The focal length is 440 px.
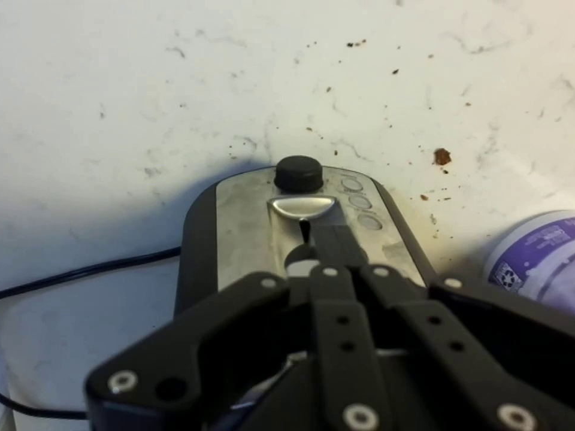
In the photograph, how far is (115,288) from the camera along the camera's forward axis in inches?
13.44

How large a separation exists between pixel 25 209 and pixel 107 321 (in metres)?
0.12

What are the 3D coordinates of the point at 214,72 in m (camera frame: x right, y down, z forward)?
(-0.045, -0.086, 0.263)

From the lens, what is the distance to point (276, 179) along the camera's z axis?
263 mm

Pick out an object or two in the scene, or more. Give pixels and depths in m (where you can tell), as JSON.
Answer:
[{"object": "round black knob", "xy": [299, 173], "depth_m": 0.254}, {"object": "lever", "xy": [297, 257]}]

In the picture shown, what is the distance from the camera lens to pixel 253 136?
0.943ft

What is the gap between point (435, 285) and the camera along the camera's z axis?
12.9cm

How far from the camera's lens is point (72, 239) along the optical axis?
312 mm

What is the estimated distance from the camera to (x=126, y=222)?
0.31m

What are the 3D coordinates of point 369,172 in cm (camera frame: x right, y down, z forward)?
(5.7, -3.0, 31.2)

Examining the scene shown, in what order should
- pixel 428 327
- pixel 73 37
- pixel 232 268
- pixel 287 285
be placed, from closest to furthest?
pixel 428 327, pixel 287 285, pixel 232 268, pixel 73 37

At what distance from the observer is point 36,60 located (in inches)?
9.69

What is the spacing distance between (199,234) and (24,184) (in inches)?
5.29

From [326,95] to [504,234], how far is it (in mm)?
187

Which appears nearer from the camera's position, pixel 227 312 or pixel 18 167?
pixel 227 312

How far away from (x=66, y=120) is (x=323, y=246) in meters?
0.20

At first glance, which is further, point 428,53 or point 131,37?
point 428,53

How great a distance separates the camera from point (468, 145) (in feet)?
1.02
